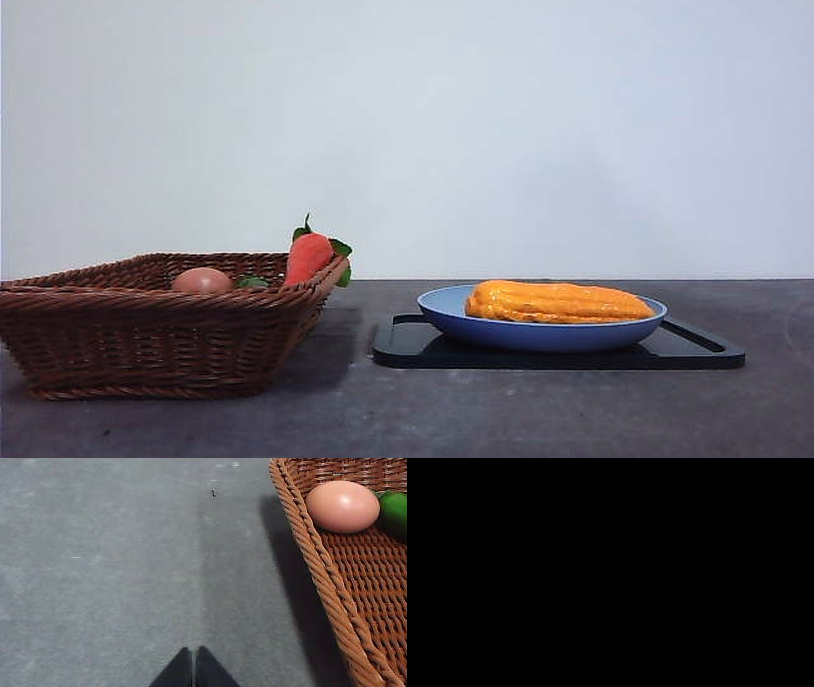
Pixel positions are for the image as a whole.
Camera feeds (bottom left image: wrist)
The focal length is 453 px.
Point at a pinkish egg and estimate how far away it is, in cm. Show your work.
Pixel: (342, 505)
Endpoints: (342, 481), (342, 533)
Apparent size = 533 - 481 = 52 px
Actual size ~ 4.6 cm
Depth = focal length * actual size / apparent size = 453 * 4.6 / 52 = 40.1 cm
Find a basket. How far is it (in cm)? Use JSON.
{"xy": [347, 630], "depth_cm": 22.9}
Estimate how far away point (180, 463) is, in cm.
57.1
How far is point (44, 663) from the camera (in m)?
0.290
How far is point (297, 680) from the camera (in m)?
0.283
